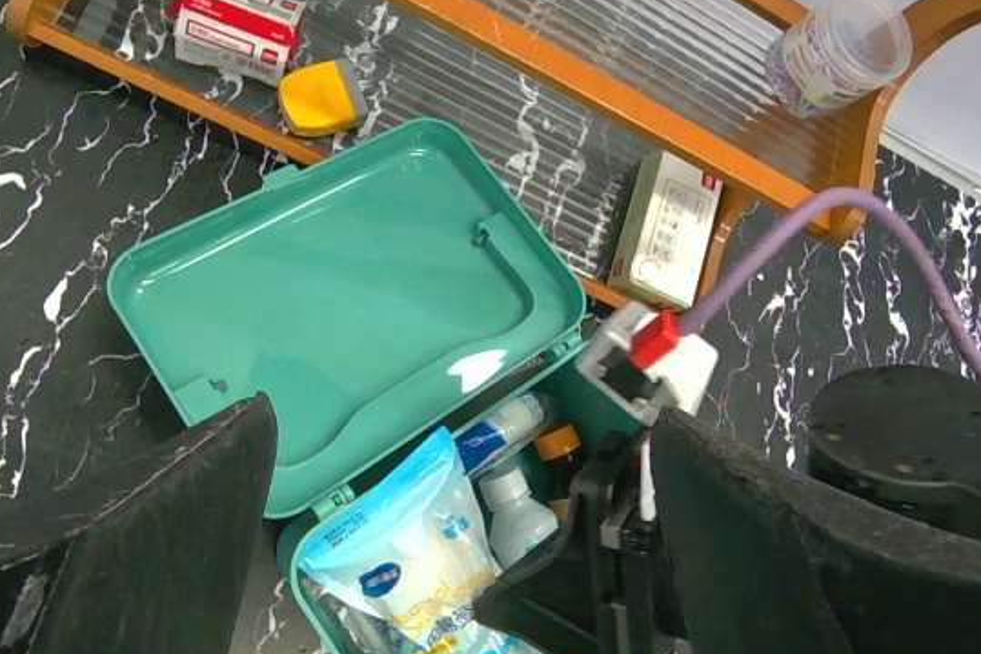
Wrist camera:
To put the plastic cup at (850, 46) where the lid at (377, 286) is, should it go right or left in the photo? Left
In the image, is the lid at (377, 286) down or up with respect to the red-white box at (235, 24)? Down
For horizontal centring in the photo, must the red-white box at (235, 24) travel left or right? Right
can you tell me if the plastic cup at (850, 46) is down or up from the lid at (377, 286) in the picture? Up
